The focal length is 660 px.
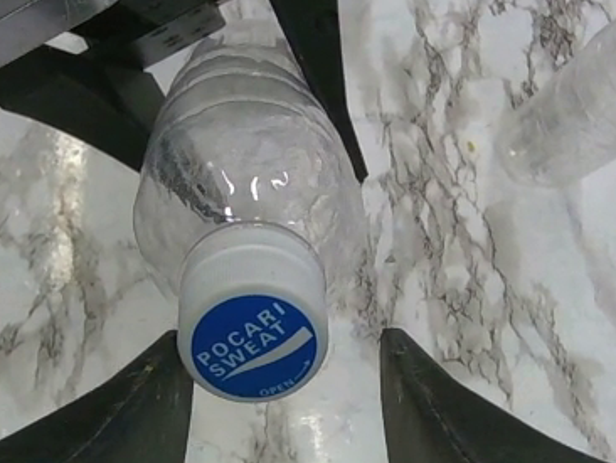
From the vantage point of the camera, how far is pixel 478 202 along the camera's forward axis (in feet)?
1.477

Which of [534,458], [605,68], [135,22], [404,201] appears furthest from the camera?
[404,201]

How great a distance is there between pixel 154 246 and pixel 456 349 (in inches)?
11.93

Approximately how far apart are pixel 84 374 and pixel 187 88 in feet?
0.894

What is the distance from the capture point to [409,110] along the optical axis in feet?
1.502

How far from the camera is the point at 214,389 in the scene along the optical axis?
5.16 inches

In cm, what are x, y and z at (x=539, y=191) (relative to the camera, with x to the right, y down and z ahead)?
(16.0, -2.8, 45.6)

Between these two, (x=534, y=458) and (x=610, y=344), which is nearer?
(x=534, y=458)

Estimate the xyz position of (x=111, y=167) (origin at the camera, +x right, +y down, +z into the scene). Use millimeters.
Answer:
(-127, -41, 429)

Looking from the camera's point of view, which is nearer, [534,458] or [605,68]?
[534,458]

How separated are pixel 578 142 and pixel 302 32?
217 mm

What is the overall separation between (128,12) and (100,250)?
0.809ft

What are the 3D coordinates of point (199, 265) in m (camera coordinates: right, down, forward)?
(-0.021, 0.007, 0.131)

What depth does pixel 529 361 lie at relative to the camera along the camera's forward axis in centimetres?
43.3

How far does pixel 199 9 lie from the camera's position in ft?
0.727

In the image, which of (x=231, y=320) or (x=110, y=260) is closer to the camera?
(x=231, y=320)

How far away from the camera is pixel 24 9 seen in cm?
12.8

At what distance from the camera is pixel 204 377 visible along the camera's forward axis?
12.9 cm

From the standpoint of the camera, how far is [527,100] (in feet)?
1.542

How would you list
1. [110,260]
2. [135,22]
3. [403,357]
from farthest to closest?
1. [110,260]
2. [135,22]
3. [403,357]

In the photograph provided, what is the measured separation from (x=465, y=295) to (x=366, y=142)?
0.122 meters

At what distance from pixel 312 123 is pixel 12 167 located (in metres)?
0.313

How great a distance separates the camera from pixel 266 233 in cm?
13.5
